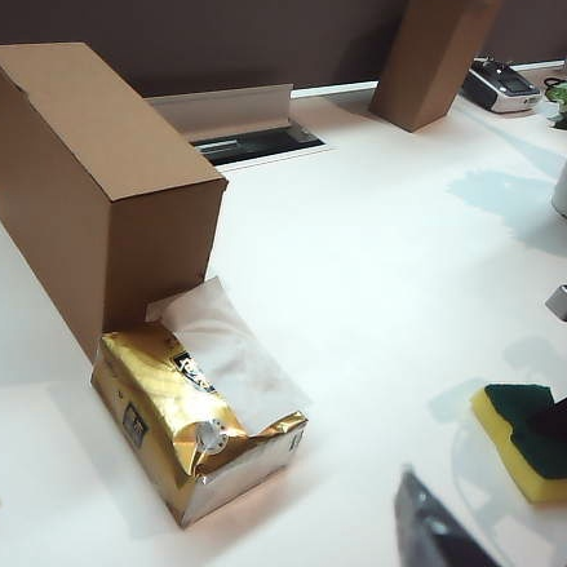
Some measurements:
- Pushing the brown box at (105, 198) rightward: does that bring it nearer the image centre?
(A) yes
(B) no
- (A) yes
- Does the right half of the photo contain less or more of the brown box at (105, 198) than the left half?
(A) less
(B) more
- (A) less
